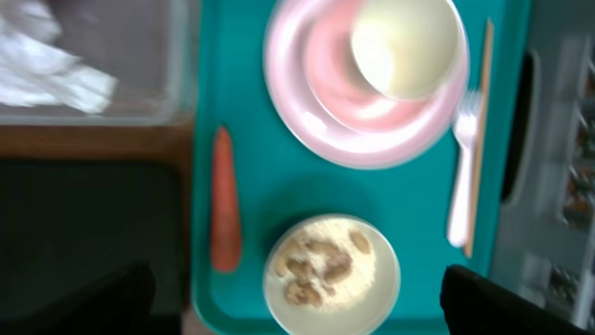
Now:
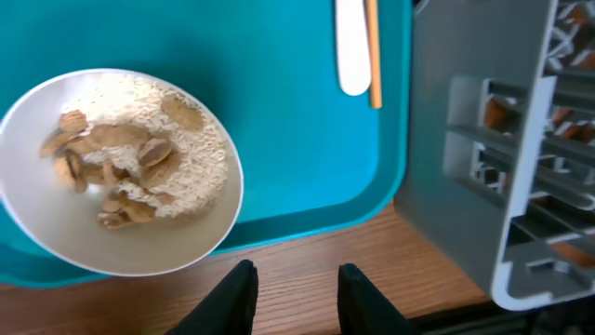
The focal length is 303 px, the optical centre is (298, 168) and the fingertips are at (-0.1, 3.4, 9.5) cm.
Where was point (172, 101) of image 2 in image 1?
[357, 234]
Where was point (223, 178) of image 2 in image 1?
[369, 286]
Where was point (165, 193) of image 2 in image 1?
[332, 288]
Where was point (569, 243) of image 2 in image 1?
out of view
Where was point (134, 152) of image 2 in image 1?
[324, 259]
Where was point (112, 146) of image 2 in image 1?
[314, 253]
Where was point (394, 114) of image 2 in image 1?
[478, 264]
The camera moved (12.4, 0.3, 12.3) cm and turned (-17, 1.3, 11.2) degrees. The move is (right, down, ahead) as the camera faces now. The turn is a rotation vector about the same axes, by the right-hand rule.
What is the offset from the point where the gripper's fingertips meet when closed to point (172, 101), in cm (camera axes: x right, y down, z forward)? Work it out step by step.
Same point in image 1: (357, 234)
Lens distortion: small
With the camera's turn undone = (357, 234) rotated by (17, -1.3, -11.2) degrees = (352, 132)
Shift in x = 352 - 172 = 180 px
Pixels from centre = 352 - 298 = 54 px
Depth = (focal length * move right - pixels from centre * move ahead) / shift = (303 * 12.4 - 54 * 12.3) / 180 = (3757.2 - 664.2) / 180 = 3093 / 180 = 17.2 cm
Right of the camera = (x - centre x) * depth / focal length = (172 - 298) * 17.2 / 303 = -7.2 cm
Down from the camera = (y - centre y) * depth / focal length = (101 - 168) * 17.2 / 303 = -3.8 cm
From the fingertips = (right, down, depth) - fingertips = (-7.2, -3.8, 17.2) - (-0.1, 3.4, 9.5) = (-7.1, -7.2, 7.7) cm
Between the fingers? no
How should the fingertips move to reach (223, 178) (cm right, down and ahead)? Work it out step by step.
Same point in image 1: (369, 286)
Lens distortion: small
With the camera's turn undone = (369, 286) rotated by (17, -1.3, -11.2) degrees = (369, 177)
Shift in x = 369 - 223 = 146 px
Pixels from centre = 369 - 298 = 71 px
Depth = (focal length * move right - pixels from centre * move ahead) / shift = (303 * 12.4 - 71 * 12.3) / 146 = (3757.2 - 873.3) / 146 = 2883.9 / 146 = 19.8 cm
Right of the camera = (x - centre x) * depth / focal length = (223 - 298) * 19.8 / 303 = -4.9 cm
Down from the camera = (y - centre y) * depth / focal length = (178 - 168) * 19.8 / 303 = 0.7 cm
From the fingertips = (right, down, depth) - fingertips = (-4.9, 0.7, 19.8) - (-0.1, 3.4, 9.5) = (-4.8, -2.7, 10.3) cm
Between the fingers? no
